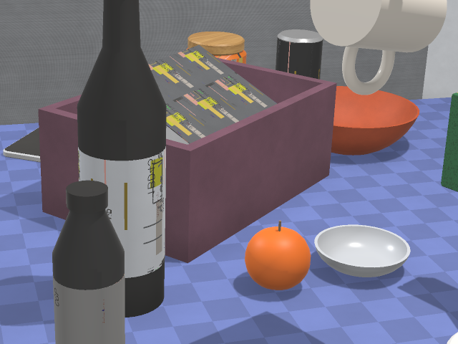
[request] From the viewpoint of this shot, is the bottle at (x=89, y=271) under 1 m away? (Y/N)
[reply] Y.
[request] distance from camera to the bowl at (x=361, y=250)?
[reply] 0.958 m.
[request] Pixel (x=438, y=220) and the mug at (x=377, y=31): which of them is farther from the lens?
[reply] Pixel (x=438, y=220).
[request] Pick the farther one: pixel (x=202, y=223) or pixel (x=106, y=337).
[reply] Pixel (x=202, y=223).
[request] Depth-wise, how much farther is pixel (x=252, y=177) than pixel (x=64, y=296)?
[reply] 0.324 m.
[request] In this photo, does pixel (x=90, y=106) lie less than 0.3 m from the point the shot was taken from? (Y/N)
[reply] N.
